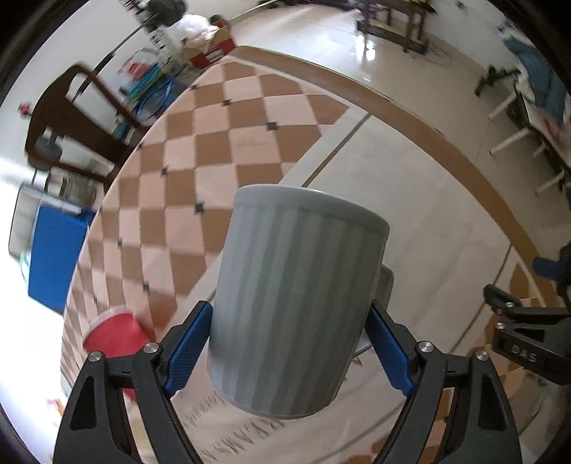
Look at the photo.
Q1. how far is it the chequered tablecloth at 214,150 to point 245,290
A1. I get 21.3 centimeters.

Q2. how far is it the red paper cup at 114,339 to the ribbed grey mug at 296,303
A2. I get 23.3 centimeters.

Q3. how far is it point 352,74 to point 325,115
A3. I get 12.6 centimeters.

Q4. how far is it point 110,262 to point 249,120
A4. I get 28.9 centimeters.

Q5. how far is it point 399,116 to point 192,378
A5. I get 39.7 centimeters.

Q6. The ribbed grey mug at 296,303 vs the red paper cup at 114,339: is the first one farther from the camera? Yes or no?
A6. no

